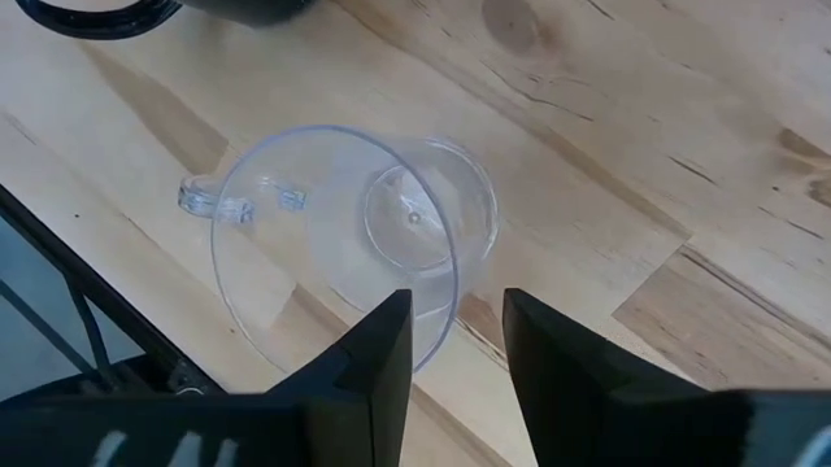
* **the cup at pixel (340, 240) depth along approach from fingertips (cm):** 9
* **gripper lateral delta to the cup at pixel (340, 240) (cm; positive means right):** -5
